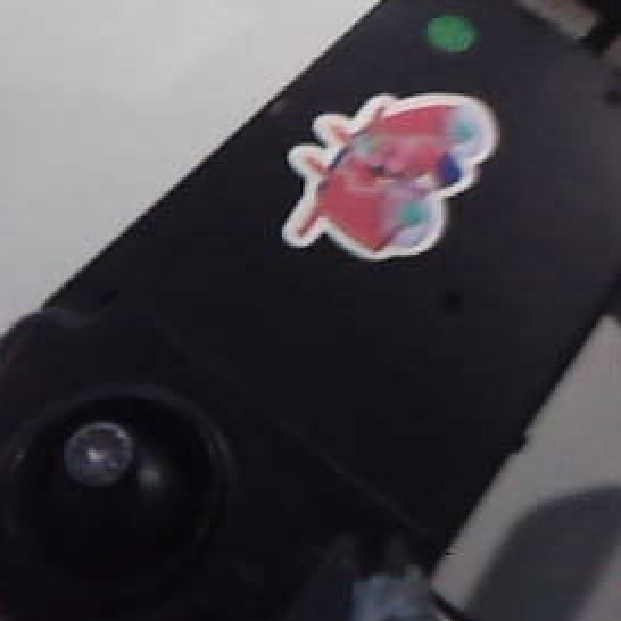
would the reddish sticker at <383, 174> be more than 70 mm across nope
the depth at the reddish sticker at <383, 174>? roughly 203 mm
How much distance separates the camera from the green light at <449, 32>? roughly 225 mm
